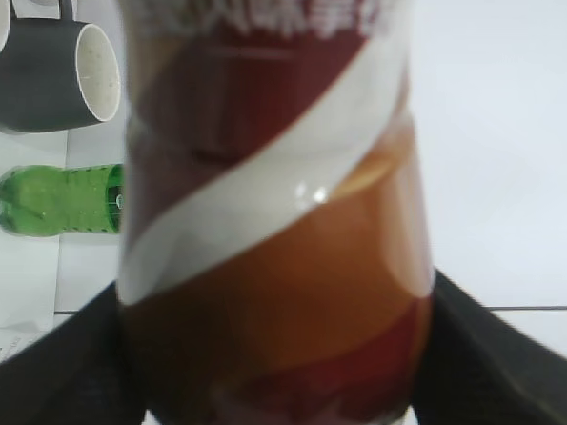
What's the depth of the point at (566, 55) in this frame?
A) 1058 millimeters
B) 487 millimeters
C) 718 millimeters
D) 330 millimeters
B
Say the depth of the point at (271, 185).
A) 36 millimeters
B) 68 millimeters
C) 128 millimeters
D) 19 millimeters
B
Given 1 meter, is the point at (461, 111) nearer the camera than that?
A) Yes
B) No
A
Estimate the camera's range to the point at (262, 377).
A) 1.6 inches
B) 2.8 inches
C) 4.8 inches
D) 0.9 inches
B
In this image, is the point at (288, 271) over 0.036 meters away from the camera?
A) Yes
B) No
A
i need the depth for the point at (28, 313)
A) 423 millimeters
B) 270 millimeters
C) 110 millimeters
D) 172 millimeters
A
